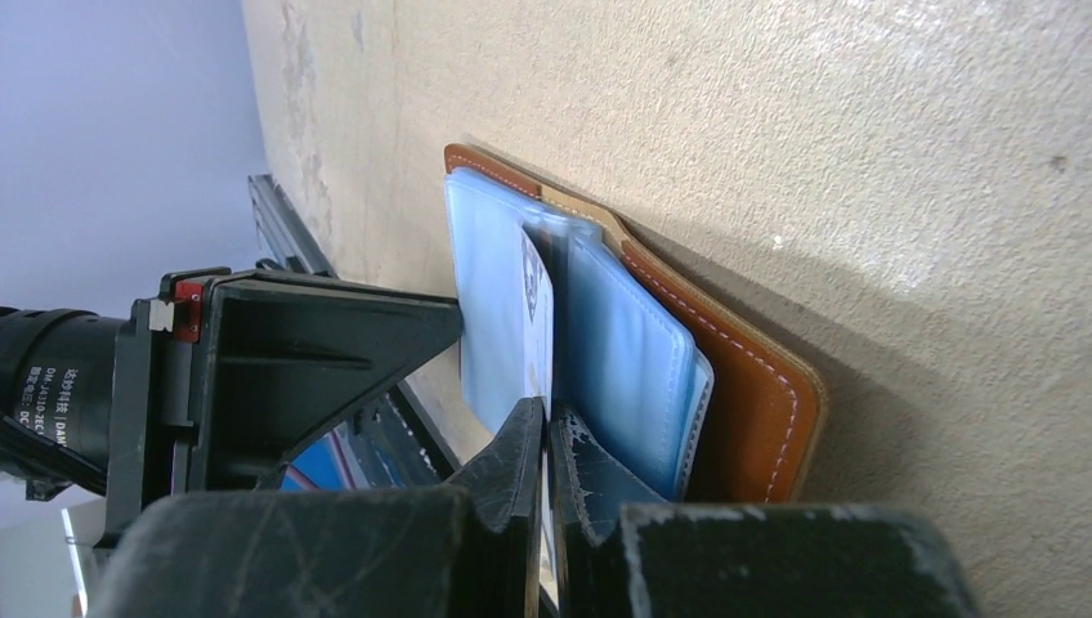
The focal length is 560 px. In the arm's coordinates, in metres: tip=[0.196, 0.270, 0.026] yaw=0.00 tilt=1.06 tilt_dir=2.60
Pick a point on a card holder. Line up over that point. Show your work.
Card holder: at (631, 366)
Going straight down, the gripper lands at: (610, 395)
Error right in the image ≈ 0.024 m
Error up in the image ≈ 0.022 m
Image right, in the arm's axes = (cos(yaw), sin(yaw)) = (cos(0.00), sin(0.00)) = (1.000, 0.000)
Image up, in the arm's axes = (-sin(yaw), cos(yaw)) = (0.000, 1.000)
Move = error right * image right + error up * image up = 0.024 * (1.000, 0.000) + 0.022 * (0.000, 1.000) = (0.024, 0.022) m
Goal = tip + move = (0.196, 0.270) + (0.024, 0.022) = (0.220, 0.292) m
Distance to move = sqrt(0.024^2 + 0.022^2) = 0.033 m
Lined up before the move (within 0.02 m)? 0.033 >= 0.02, so no
